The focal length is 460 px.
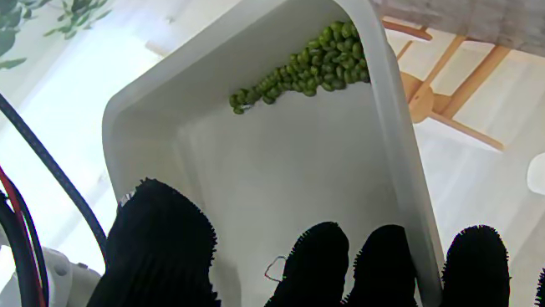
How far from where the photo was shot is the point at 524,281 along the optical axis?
35.6 centimetres

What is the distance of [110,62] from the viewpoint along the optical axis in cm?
90.3

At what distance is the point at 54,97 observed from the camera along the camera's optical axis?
94.8 cm

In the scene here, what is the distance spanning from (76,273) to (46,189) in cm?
62.3

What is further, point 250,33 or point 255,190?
point 255,190

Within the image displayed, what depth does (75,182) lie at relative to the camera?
831 mm

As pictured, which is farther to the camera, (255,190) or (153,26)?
(153,26)

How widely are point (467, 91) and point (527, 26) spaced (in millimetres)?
92

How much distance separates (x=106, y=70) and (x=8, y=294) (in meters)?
0.688

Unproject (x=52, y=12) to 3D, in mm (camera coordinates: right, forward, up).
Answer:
(-439, 1067, 283)

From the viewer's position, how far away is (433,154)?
46.4cm

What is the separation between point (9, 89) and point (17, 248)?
893 millimetres

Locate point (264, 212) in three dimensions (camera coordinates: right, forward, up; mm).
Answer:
(-3, 237, -30)

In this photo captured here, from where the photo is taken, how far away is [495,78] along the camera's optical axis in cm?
46.9

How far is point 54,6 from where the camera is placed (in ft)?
3.506

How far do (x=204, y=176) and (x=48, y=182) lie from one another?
0.677 meters

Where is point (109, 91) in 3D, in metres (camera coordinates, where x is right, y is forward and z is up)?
(-0.274, 0.875, 0.103)

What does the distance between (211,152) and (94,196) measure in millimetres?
583

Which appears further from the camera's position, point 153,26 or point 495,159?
point 153,26

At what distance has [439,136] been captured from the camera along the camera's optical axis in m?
0.470

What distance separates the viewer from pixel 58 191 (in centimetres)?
83.8

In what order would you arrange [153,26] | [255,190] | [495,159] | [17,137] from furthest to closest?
[17,137]
[153,26]
[495,159]
[255,190]

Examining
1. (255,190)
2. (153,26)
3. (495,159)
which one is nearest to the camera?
(255,190)
